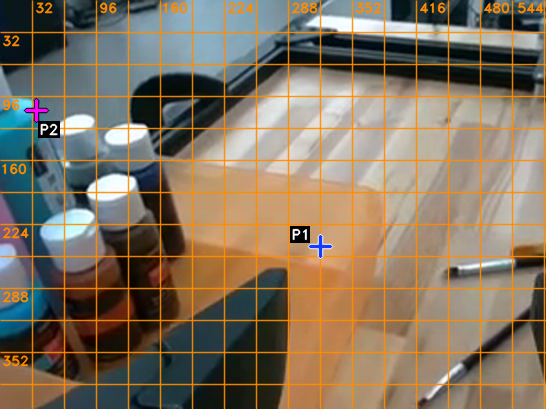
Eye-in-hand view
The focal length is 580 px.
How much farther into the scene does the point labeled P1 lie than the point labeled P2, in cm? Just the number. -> 5.9
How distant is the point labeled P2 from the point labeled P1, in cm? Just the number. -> 19.4
